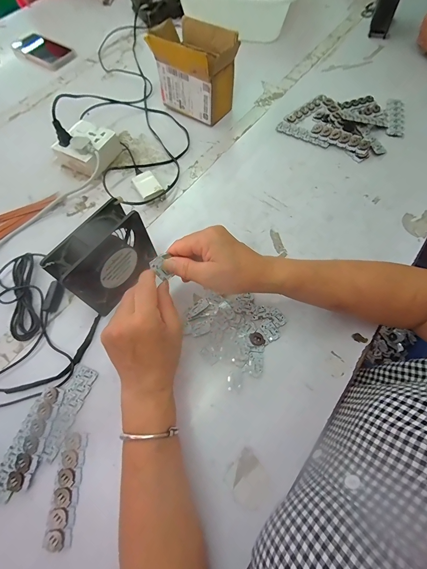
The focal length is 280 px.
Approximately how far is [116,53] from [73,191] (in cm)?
44.1

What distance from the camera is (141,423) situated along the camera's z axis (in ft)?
0.861

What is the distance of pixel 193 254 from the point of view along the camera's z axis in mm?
305

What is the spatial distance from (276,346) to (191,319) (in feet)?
0.395

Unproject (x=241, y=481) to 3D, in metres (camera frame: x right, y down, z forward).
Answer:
(0.032, 0.219, 0.307)

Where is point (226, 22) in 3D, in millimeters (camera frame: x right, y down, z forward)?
(30, -611, 643)

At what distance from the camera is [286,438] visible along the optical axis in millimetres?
323

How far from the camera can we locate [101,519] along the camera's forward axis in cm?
30.7

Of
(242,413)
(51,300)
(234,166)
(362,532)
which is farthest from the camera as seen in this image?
(234,166)

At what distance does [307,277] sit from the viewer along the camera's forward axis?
0.987ft

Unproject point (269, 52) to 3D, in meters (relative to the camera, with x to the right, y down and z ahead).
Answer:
(0.126, -0.522, 0.620)

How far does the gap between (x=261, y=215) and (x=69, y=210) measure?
13.01 inches

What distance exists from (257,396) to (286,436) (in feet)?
0.178

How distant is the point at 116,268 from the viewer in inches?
14.16

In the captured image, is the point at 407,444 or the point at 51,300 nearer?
the point at 407,444

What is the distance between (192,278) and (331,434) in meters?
0.232

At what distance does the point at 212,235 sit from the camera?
0.939 ft

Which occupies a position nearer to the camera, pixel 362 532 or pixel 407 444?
pixel 362 532

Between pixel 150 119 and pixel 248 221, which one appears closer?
pixel 248 221

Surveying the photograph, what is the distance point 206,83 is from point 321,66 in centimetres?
32.6

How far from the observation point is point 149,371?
0.270 m

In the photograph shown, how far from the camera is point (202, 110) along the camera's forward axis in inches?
21.06

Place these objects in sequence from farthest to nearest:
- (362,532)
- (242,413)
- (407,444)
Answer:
(242,413) → (407,444) → (362,532)
